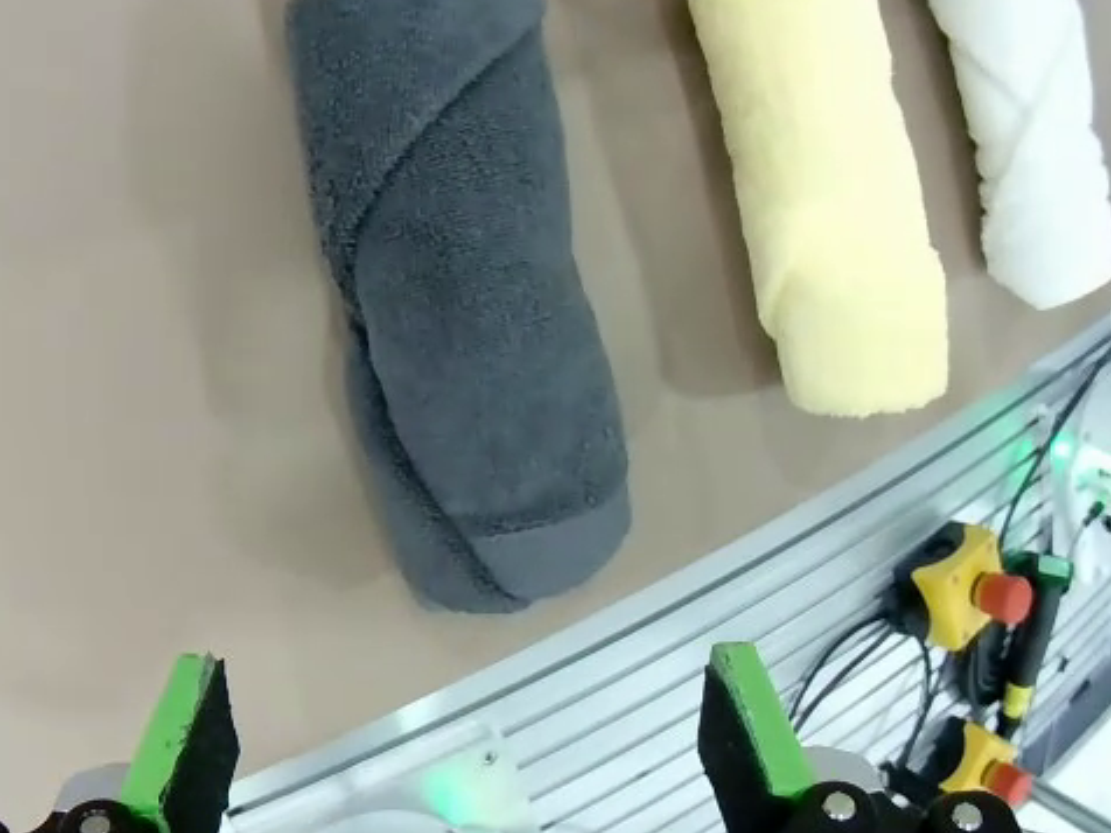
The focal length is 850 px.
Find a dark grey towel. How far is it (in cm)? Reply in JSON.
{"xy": [458, 309], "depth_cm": 24.1}
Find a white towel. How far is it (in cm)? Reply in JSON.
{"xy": [1018, 96], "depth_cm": 32.9}
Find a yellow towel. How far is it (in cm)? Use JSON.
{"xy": [813, 143], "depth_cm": 28.6}
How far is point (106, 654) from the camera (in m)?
0.295
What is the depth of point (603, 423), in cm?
26.6
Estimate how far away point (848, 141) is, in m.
0.282
